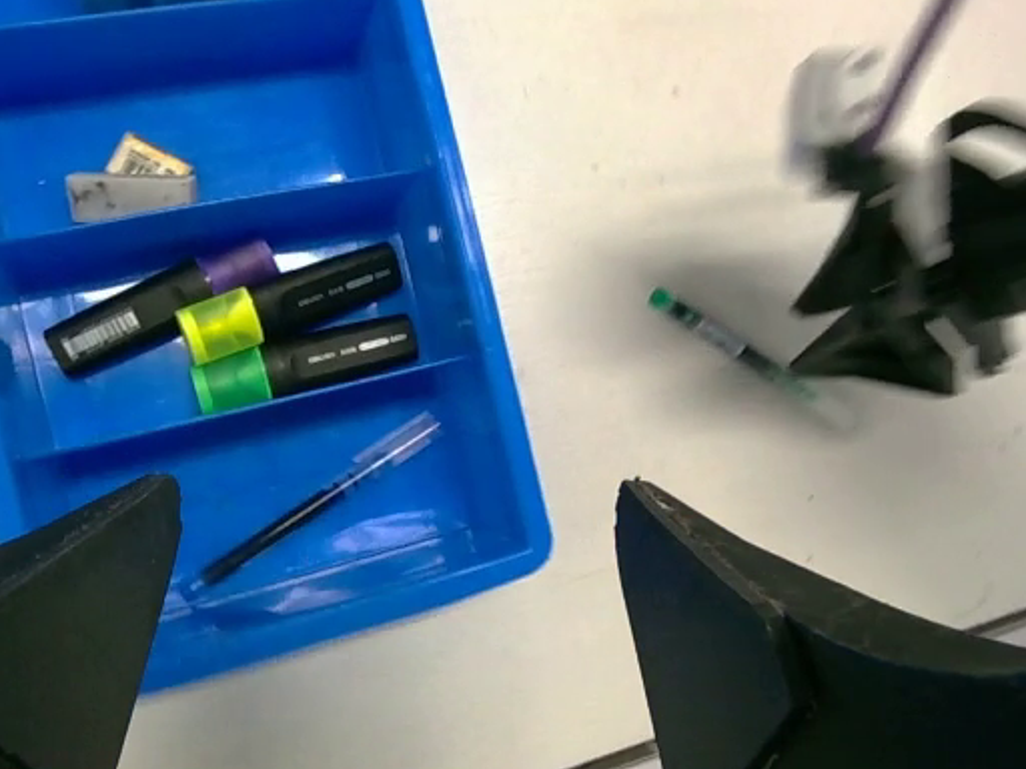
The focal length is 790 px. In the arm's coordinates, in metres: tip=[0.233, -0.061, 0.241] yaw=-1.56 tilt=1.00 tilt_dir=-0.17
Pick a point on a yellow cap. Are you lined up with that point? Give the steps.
Yellow cap: at (221, 327)
Spot straight below the gripper: (284, 482)
Error right in the picture: about -0.031 m
Error up in the picture: about 0.067 m
Picture right, in the arm's axes = (cos(yaw), sin(yaw)) = (cos(-1.56), sin(-1.56)) = (0.011, -1.000)
Picture up, in the arm's axes = (-sin(yaw), cos(yaw)) = (1.000, 0.011)
Move = error right * picture right + error up * picture up = -0.031 * (0.011, -1.000) + 0.067 * (1.000, 0.011) = (0.067, 0.032) m
Target = tip + move = (0.233, -0.061) + (0.067, 0.032) = (0.300, -0.029) m
Length of the move = sqrt(0.067^2 + 0.032^2) = 0.074 m
Lined up (within 0.02 m)? 0.074 >= 0.02, so no
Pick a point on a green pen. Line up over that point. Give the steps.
Green pen: at (666, 303)
Spot straight below the gripper: (284, 482)
Error right in the picture: about 0.203 m
Error up in the picture: about 0.098 m
Picture right, in the arm's axes = (cos(yaw), sin(yaw)) = (cos(-1.56), sin(-1.56)) = (0.011, -1.000)
Picture up, in the arm's axes = (-sin(yaw), cos(yaw)) = (1.000, 0.011)
Move = error right * picture right + error up * picture up = 0.203 * (0.011, -1.000) + 0.098 * (1.000, 0.011) = (0.100, -0.202) m
Target = tip + move = (0.233, -0.061) + (0.100, -0.202) = (0.333, -0.263) m
Length of the move = sqrt(0.100^2 + (-0.202)^2) = 0.225 m
Already lined up (within 0.02 m)? 0.225 >= 0.02, so no
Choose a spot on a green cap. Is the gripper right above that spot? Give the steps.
Green cap: at (229, 383)
Spot straight below the gripper: (284, 482)
Error right in the picture: about -0.027 m
Error up in the picture: about 0.044 m
Picture right, in the arm's axes = (cos(yaw), sin(yaw)) = (cos(-1.56), sin(-1.56)) = (0.011, -1.000)
Picture up, in the arm's axes = (-sin(yaw), cos(yaw)) = (1.000, 0.011)
Move = error right * picture right + error up * picture up = -0.027 * (0.011, -1.000) + 0.044 * (1.000, 0.011) = (0.044, 0.027) m
Target = tip + move = (0.233, -0.061) + (0.044, 0.027) = (0.277, -0.034) m
Length of the move = sqrt(0.044^2 + 0.027^2) = 0.052 m
Lined up (within 0.02 m)? 0.052 >= 0.02, so no
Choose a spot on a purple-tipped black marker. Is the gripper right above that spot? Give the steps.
Purple-tipped black marker: at (127, 323)
Spot straight below the gripper: (284, 482)
Error right in the picture: about -0.071 m
Error up in the picture: about 0.070 m
Picture right, in the arm's axes = (cos(yaw), sin(yaw)) = (cos(-1.56), sin(-1.56)) = (0.011, -1.000)
Picture up, in the arm's axes = (-sin(yaw), cos(yaw)) = (1.000, 0.011)
Move = error right * picture right + error up * picture up = -0.071 * (0.011, -1.000) + 0.070 * (1.000, 0.011) = (0.069, 0.072) m
Target = tip + move = (0.233, -0.061) + (0.069, 0.072) = (0.302, 0.011) m
Length of the move = sqrt(0.069^2 + 0.072^2) = 0.100 m
Lined up (within 0.02 m)? 0.100 >= 0.02, so no
